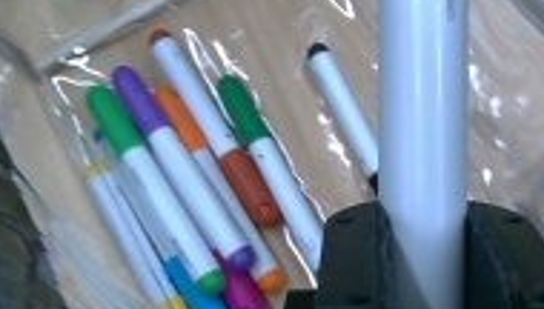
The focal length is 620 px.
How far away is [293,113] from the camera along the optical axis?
376mm

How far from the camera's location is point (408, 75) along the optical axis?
0.345 feet

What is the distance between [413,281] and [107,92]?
0.297m

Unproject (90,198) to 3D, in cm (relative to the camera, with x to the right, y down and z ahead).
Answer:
(-10.0, 2.6, 36.8)

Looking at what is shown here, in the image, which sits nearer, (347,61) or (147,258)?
(147,258)

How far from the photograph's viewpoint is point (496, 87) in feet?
1.219

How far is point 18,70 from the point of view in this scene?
1.308 feet

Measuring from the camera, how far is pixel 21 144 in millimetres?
383

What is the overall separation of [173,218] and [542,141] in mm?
218

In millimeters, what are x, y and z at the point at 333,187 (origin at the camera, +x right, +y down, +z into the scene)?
(36, 19, 358)

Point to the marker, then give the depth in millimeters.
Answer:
[425,107], 103 millimeters

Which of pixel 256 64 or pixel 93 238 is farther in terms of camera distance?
pixel 256 64

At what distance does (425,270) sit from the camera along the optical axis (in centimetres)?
10.0

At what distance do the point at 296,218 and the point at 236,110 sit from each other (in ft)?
0.235

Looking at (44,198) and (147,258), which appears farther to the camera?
(44,198)

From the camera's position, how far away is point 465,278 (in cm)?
10.3

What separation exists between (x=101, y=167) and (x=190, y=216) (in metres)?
0.058

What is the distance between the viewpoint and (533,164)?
0.353 m
